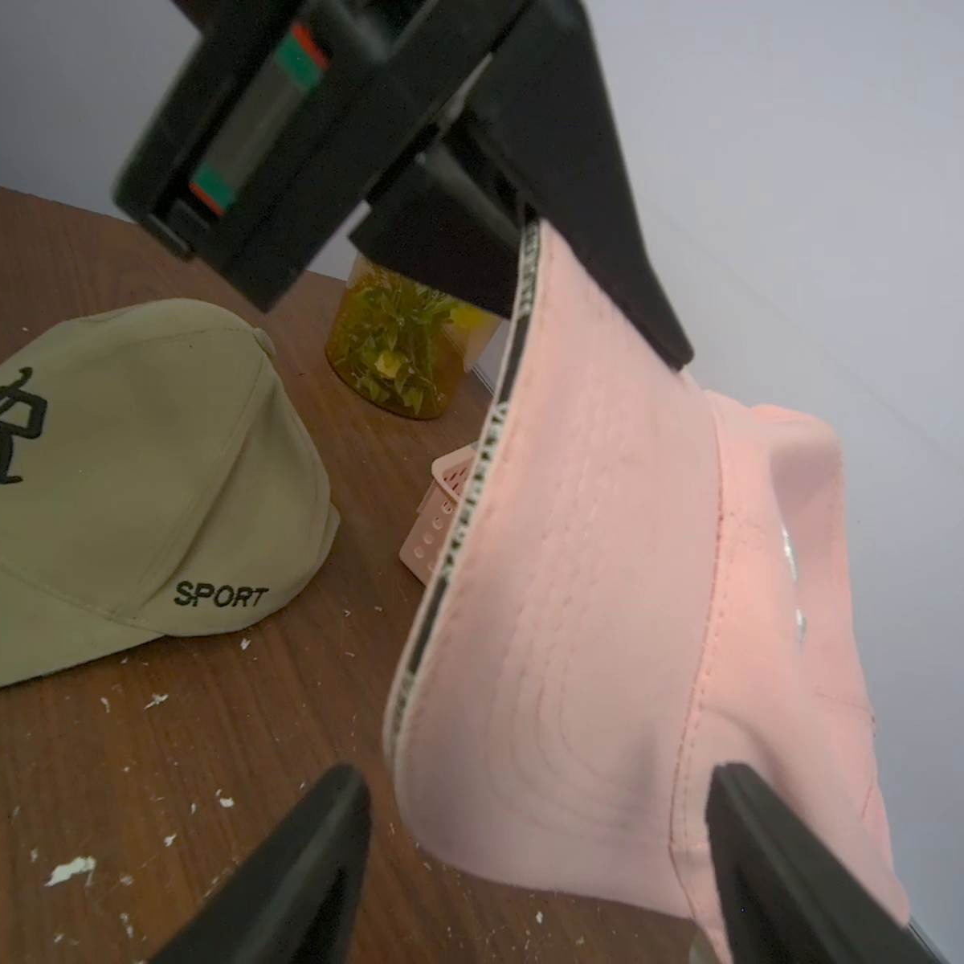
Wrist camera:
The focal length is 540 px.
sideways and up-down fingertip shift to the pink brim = 1.6 cm right / 2.5 cm up
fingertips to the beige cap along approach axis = 15.7 cm
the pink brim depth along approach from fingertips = 2.3 cm
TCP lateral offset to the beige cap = 22.6 cm left
